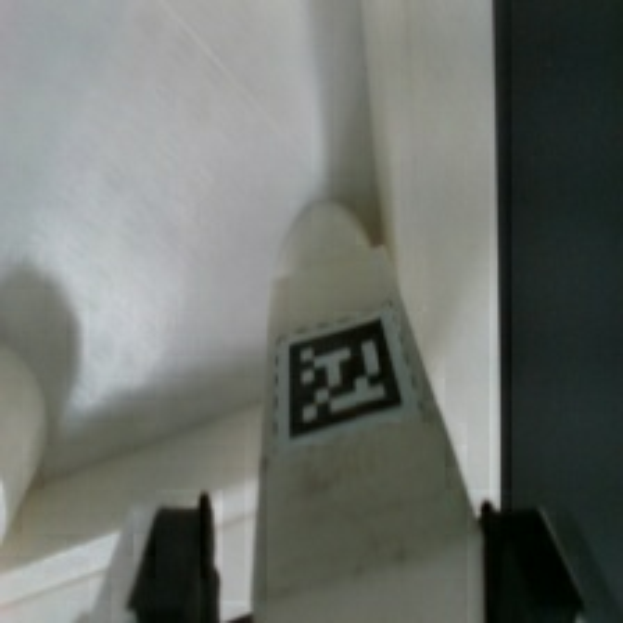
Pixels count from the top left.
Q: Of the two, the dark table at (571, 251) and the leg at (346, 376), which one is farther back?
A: dark table
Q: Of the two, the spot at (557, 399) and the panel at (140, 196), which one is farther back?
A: spot at (557, 399)
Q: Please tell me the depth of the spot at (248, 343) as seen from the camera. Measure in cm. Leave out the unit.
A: 15.0
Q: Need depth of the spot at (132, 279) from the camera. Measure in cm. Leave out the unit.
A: 14.2
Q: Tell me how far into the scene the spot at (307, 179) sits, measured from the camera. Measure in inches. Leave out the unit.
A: 5.5
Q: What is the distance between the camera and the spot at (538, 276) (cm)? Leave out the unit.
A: 15.3
